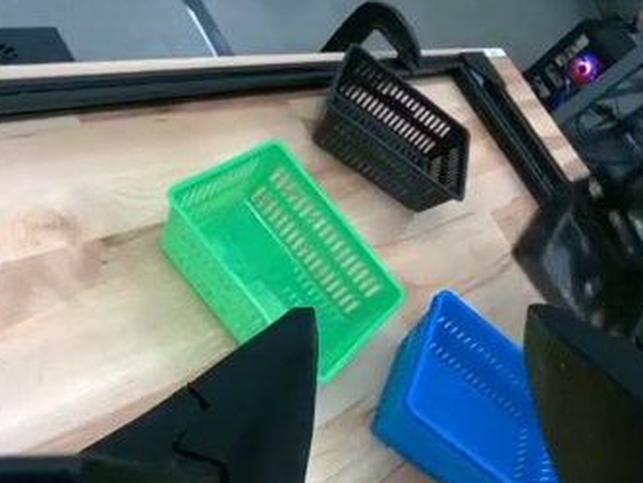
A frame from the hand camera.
To line up with the blue basket at column 470, row 422, the gripper must shift right.
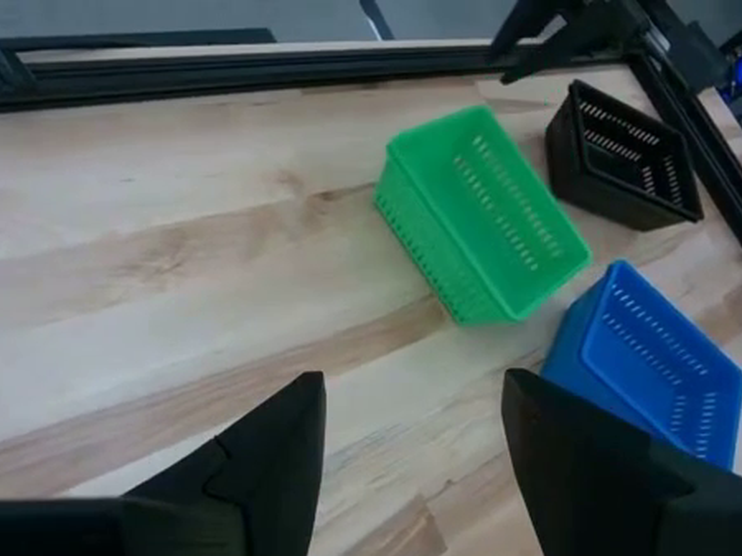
To line up with the blue basket at column 635, row 360, the gripper must shift right.
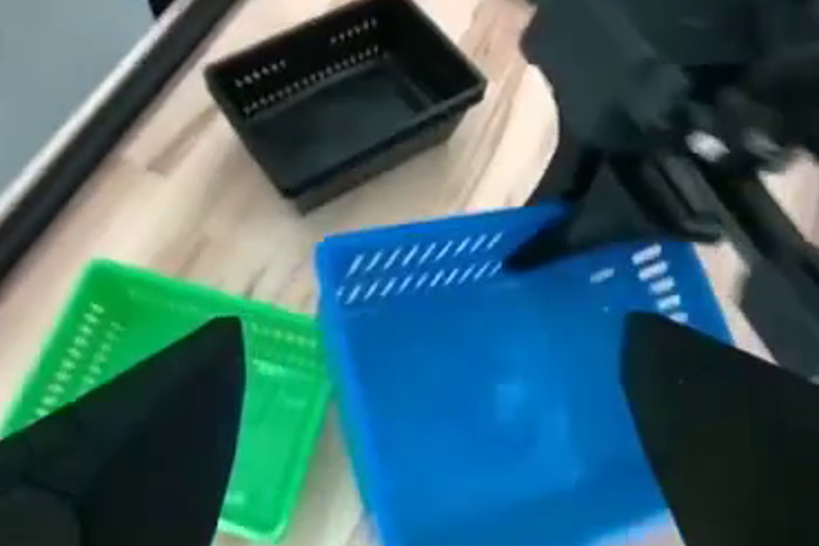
To line up with the green basket at column 134, row 307, the gripper must shift left.
